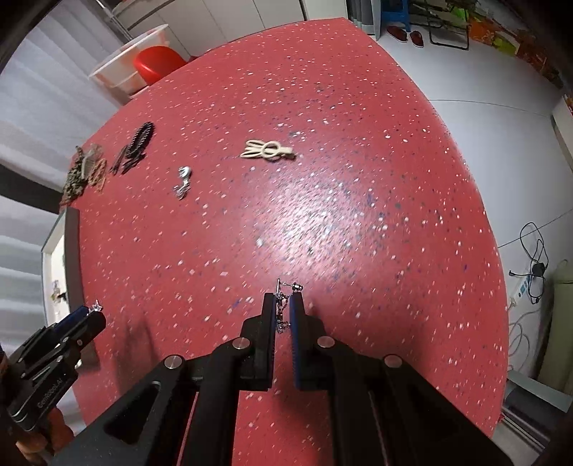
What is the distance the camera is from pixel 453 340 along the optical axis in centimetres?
13.0

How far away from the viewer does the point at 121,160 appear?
0.28 metres

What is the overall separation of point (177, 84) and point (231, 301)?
0.38 m

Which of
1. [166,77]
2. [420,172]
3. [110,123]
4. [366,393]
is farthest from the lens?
[110,123]

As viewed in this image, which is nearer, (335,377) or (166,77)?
(335,377)

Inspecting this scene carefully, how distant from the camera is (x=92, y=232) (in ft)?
0.87

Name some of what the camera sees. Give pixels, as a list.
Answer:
- small silver dangling earring [283, 308]

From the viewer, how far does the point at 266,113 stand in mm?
214

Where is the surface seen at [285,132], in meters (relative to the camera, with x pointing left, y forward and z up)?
(-0.005, 0.203, 0.112)

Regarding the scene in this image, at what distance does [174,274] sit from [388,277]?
0.20 m

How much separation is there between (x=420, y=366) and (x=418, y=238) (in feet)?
0.35

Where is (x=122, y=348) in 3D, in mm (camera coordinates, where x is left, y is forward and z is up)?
(206, 208, -137)

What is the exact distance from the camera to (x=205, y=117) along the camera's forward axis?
0.24 meters

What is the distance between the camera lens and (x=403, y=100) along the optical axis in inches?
7.06

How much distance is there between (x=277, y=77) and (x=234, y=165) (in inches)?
5.53

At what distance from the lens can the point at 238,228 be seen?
195 mm

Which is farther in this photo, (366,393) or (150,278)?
(150,278)

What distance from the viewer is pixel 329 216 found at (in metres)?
0.18
